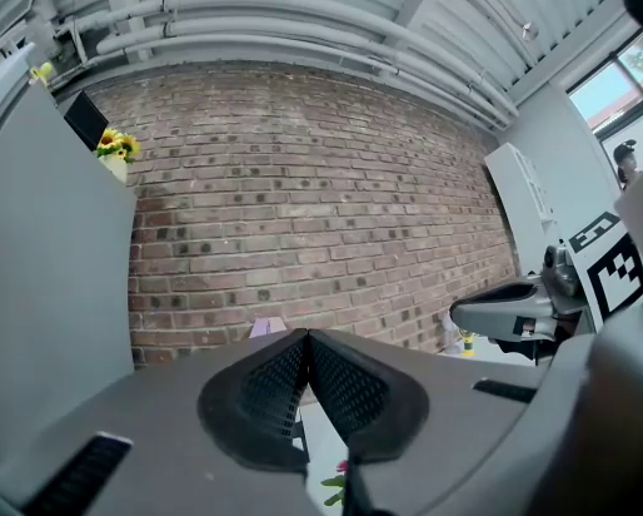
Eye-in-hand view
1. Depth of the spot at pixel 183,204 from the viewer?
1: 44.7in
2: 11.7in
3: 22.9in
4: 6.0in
3
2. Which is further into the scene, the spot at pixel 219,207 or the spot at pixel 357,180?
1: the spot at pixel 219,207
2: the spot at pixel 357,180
2
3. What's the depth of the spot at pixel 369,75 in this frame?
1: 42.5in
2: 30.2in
1
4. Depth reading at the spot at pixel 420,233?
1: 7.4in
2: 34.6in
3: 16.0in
2
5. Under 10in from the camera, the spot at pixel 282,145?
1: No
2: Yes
1
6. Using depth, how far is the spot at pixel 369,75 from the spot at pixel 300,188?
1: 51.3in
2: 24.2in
1
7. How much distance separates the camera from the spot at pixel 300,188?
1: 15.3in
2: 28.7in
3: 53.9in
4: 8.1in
2
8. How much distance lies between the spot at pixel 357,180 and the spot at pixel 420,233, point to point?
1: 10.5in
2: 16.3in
2
